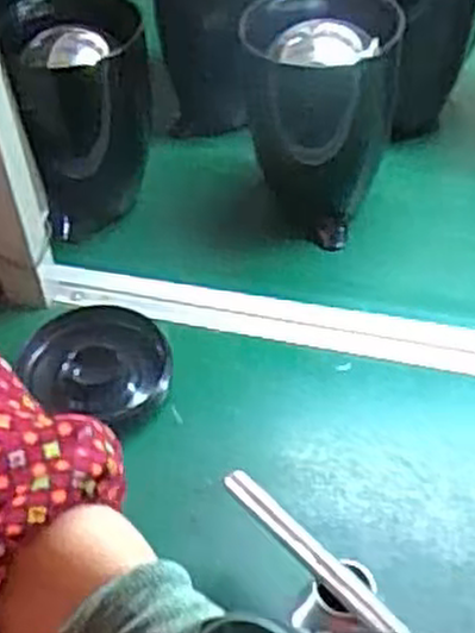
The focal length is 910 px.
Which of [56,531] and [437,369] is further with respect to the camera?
[437,369]

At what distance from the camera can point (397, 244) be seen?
2.712 ft

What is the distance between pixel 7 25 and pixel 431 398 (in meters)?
0.483

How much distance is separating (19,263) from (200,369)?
17.7cm

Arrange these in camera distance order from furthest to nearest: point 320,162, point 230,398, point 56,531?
point 320,162
point 230,398
point 56,531

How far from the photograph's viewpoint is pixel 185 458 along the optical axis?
685 mm

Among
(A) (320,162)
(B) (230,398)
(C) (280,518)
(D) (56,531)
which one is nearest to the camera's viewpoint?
(D) (56,531)

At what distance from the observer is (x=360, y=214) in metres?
0.842

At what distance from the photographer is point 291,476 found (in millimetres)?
675

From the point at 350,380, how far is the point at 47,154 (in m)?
0.354

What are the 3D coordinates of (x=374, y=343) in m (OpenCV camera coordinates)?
(0.112, 0.023, 0.757)

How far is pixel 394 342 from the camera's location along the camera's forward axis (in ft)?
2.480

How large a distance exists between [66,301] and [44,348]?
0.231ft

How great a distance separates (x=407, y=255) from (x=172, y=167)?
26.4cm

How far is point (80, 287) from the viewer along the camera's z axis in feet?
2.639

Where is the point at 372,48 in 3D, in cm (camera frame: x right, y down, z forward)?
(10.5, -21.2, 73.1)

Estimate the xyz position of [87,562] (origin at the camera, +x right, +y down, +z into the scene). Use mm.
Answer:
(-61, 101, 365)

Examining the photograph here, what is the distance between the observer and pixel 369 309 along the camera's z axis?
2.538ft

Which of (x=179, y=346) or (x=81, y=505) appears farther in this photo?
(x=179, y=346)

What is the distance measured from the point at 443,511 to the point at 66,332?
333 mm

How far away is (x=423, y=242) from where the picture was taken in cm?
82.8

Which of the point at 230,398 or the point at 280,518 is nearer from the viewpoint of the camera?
the point at 280,518

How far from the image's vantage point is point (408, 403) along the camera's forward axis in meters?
0.721
